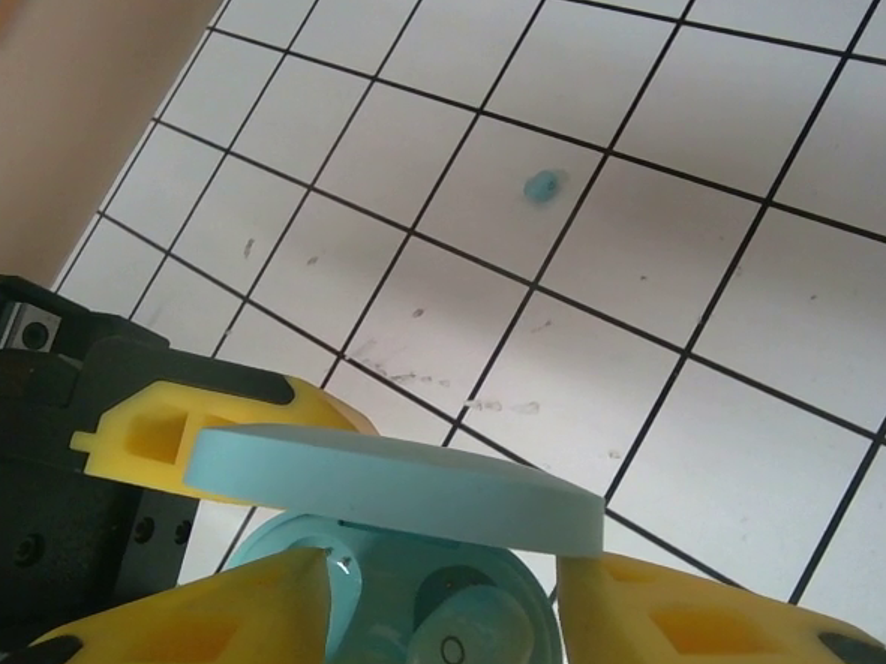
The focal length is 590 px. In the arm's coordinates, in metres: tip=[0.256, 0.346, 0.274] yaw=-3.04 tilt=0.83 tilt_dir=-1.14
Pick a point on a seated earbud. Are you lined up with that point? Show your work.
Seated earbud: at (456, 651)
Where the gripper would land if it went straight down: (447, 575)
Gap right in the image: about 0.002 m
Gap up in the image: about -0.011 m
Image right, in the arm's axes = (cos(yaw), sin(yaw)) = (cos(-3.04), sin(-3.04)) = (-0.995, -0.101)
Image up, in the arm's axes = (-sin(yaw), cos(yaw)) = (0.101, -0.995)
Move = gap right * image right + gap up * image up = 0.002 * (-0.995, -0.101) + (-0.011) * (0.101, -0.995) = (-0.003, 0.011) m
Target = tip + move = (0.256, 0.346) + (-0.003, 0.011) = (0.253, 0.357) m
Distance to move = sqrt((-0.003)^2 + 0.011^2) = 0.011 m
Lined up (within 0.02 m)? 0.011 < 0.02, so yes
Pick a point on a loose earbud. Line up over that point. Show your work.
Loose earbud: at (543, 186)
Where the gripper would land if it went straight down: (447, 575)
Gap right in the image: about -0.013 m (measured parallel to the ground, though from here the point appears right of the landing spot)
Gap up in the image: about 0.224 m
Image right, in the arm's axes = (cos(yaw), sin(yaw)) = (cos(-3.04), sin(-3.04)) = (-0.995, -0.101)
Image up, in the arm's axes = (-sin(yaw), cos(yaw)) = (0.101, -0.995)
Move = gap right * image right + gap up * image up = -0.013 * (-0.995, -0.101) + 0.224 * (0.101, -0.995) = (0.036, -0.222) m
Target = tip + move = (0.256, 0.346) + (0.036, -0.222) = (0.292, 0.124) m
Distance to move = sqrt(0.036^2 + (-0.222)^2) = 0.225 m
Lined up to begin with (within 0.02 m)? 0.225 >= 0.02, so no
